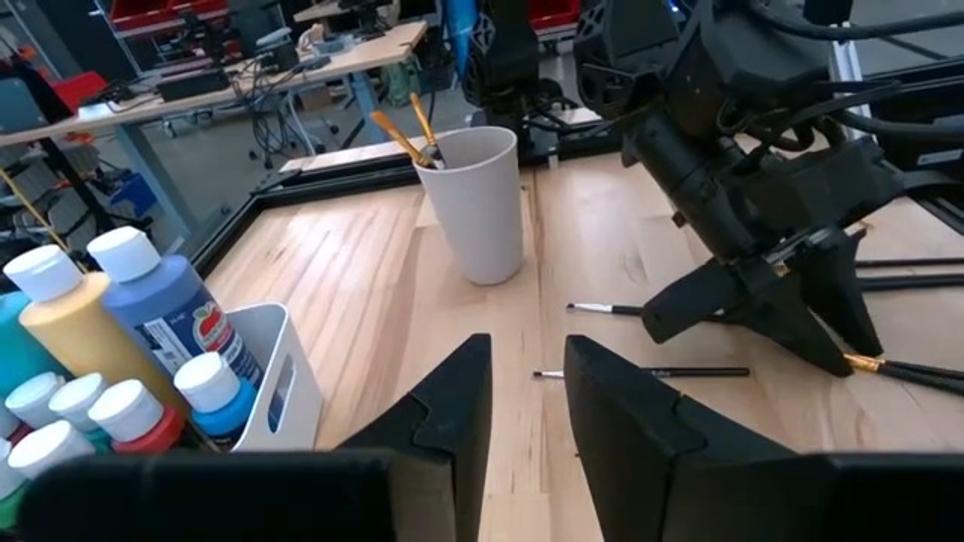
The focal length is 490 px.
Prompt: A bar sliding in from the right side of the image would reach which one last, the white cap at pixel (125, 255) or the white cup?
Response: the white cap

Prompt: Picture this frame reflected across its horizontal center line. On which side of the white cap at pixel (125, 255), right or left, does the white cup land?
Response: right

